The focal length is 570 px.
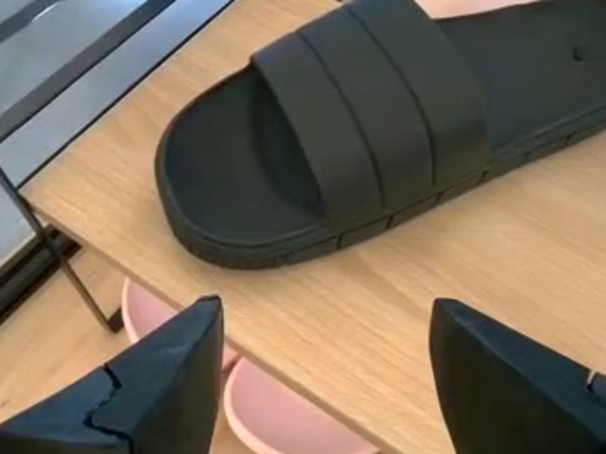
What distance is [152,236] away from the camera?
9.64 inches

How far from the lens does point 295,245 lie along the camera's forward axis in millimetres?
223

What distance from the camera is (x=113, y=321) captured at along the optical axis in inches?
14.60

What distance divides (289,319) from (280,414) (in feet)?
0.41

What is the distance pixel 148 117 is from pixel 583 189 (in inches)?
8.38

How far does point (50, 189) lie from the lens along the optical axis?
10.10 inches

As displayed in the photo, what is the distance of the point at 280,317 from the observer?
229 mm

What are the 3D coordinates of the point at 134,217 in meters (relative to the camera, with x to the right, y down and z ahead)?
(-0.075, -0.004, 0.249)

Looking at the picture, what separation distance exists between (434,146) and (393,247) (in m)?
0.05

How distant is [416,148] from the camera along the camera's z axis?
0.22 metres

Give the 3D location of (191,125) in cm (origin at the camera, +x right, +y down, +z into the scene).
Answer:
(-4.8, -4.4, 24.4)

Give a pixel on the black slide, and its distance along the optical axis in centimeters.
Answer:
(402, 115), 21.7 centimeters

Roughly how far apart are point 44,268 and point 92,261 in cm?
3.2

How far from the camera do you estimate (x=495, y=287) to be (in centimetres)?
24.3

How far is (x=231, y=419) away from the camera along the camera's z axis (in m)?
0.33

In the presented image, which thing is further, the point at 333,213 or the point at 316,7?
the point at 316,7

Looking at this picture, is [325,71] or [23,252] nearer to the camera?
[325,71]

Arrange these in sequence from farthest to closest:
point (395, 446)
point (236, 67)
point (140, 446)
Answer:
point (236, 67), point (395, 446), point (140, 446)
